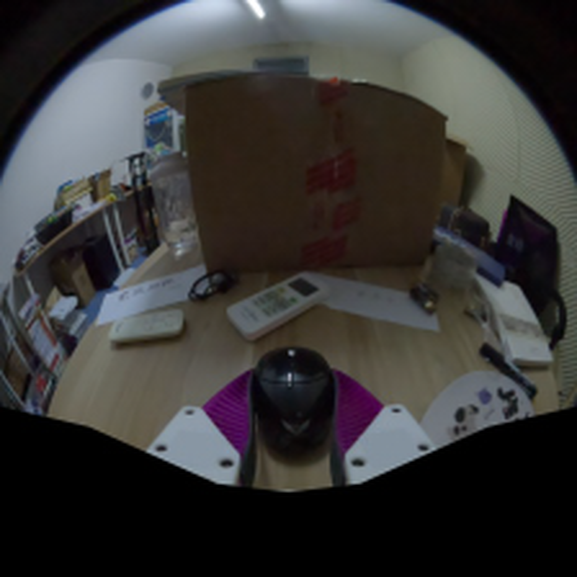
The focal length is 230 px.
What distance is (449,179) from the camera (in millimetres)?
1445

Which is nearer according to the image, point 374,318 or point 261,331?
point 261,331

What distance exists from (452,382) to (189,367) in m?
0.291

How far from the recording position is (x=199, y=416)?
9.0 cm

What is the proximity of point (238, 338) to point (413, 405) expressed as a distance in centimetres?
20.7

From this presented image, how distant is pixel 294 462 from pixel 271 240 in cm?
29.2

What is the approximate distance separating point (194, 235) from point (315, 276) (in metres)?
0.282

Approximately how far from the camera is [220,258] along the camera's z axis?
349mm

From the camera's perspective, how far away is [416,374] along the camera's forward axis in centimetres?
20.2

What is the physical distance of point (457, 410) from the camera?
151 mm

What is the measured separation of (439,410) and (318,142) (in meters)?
0.346

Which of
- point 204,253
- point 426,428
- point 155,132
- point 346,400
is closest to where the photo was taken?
point 346,400

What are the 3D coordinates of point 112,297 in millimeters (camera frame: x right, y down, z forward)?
(-327, 18, 319)

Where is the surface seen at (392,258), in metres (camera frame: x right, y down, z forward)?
(0.189, -0.053, 0.378)

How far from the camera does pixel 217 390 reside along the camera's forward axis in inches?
7.76

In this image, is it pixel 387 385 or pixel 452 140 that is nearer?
pixel 387 385

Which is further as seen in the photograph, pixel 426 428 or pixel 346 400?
pixel 426 428

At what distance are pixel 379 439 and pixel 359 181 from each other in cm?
31.4

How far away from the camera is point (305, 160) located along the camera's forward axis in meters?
0.268

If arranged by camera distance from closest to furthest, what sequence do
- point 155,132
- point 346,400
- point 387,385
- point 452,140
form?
1. point 346,400
2. point 387,385
3. point 452,140
4. point 155,132

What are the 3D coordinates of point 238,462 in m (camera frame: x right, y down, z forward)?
(-0.018, 0.063, 0.061)

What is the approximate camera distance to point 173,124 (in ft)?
6.918

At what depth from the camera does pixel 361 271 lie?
14.72 inches
